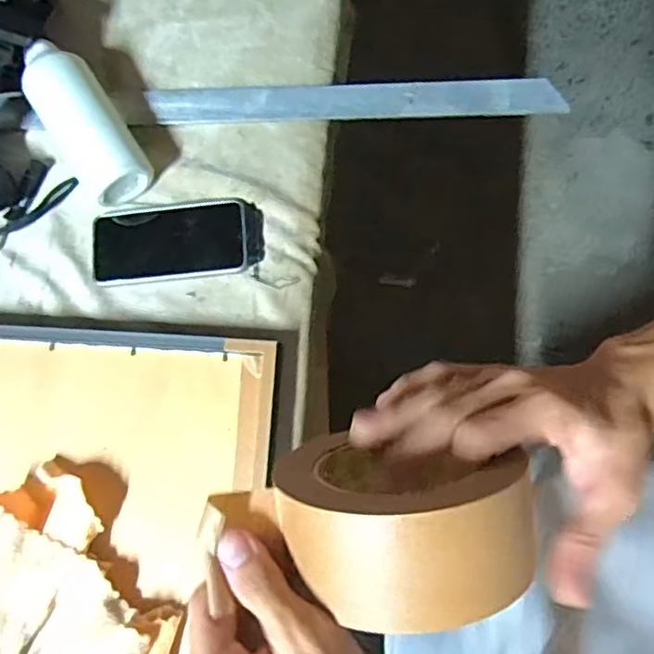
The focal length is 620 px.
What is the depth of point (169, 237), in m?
0.63
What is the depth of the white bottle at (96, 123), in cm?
63.0
